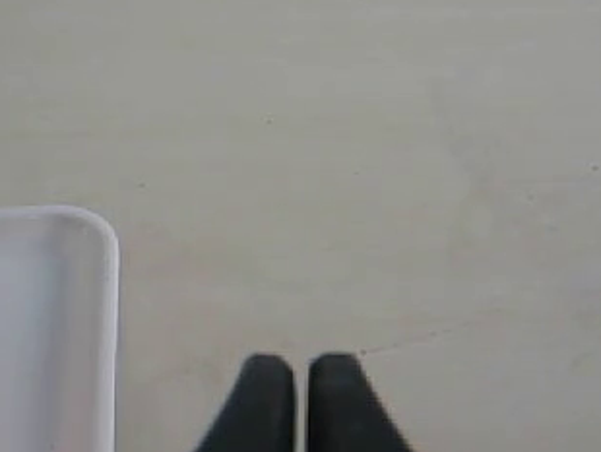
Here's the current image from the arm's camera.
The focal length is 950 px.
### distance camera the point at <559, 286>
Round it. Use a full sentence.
The point at <559, 286> appears at a camera distance of 15 in.

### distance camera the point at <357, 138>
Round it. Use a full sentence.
The point at <357, 138> appears at a camera distance of 18 in.

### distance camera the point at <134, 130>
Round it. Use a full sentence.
The point at <134, 130> appears at a camera distance of 18 in.

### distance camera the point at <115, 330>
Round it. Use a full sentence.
The point at <115, 330> appears at a camera distance of 14 in.

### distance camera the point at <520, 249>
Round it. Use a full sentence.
The point at <520, 249> appears at a camera distance of 16 in.

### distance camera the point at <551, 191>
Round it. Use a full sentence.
The point at <551, 191> appears at a camera distance of 17 in.

